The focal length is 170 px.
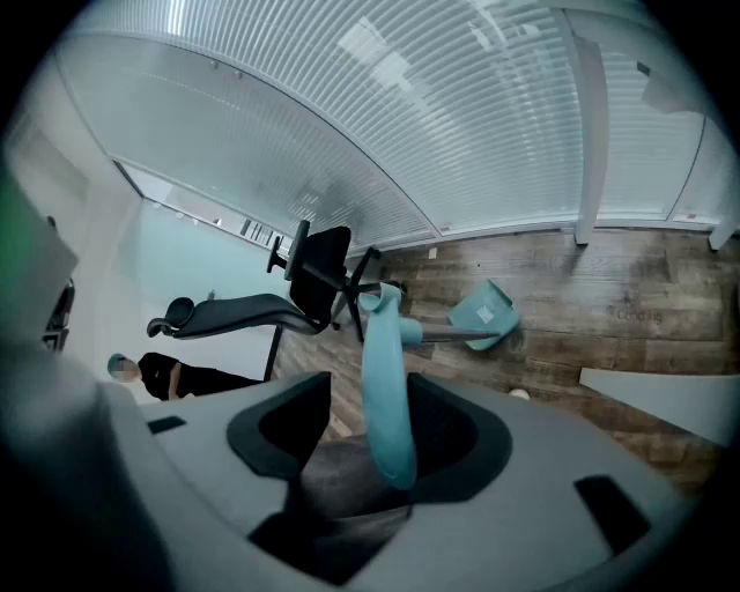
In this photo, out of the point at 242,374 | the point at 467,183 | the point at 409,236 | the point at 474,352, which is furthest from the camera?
the point at 242,374

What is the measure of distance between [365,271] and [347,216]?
40.5cm

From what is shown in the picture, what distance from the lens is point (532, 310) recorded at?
19.08 inches

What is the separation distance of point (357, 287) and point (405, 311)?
0.30 m

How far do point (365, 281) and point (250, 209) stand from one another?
0.99 m

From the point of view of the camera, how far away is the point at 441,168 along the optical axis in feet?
1.63

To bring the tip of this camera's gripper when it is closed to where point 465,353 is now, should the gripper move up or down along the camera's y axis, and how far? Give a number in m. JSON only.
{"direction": "down", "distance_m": 0.198}

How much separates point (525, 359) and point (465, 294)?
34.0 centimetres

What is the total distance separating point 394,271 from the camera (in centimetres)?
101.8

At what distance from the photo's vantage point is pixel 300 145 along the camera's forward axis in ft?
1.72

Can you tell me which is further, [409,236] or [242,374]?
[242,374]

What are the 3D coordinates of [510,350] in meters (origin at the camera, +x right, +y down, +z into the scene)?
(0.485, 0.218, 0.498)

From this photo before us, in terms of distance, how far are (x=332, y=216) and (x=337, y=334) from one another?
0.80 m

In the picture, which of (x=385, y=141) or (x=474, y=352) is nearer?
(x=385, y=141)

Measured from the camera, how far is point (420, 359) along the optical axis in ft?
2.40

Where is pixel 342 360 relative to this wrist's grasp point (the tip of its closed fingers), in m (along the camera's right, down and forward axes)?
(-0.186, 0.415, 0.979)

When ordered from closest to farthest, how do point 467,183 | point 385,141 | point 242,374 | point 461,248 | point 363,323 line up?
point 385,141
point 467,183
point 461,248
point 363,323
point 242,374

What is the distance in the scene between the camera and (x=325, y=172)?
655 millimetres

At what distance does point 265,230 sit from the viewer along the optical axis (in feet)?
6.57

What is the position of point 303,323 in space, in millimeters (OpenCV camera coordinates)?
(-289, 144, 698)

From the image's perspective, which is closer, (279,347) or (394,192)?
(394,192)

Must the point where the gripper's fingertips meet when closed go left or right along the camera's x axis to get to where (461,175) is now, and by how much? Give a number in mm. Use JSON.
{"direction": "right", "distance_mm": 313}

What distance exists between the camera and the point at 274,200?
35.72 inches

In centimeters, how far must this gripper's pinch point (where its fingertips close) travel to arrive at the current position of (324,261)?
66.7

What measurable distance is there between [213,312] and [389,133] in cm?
96.0

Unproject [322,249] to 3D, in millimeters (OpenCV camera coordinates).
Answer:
(-234, -186, 786)

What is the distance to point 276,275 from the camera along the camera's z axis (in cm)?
201.7
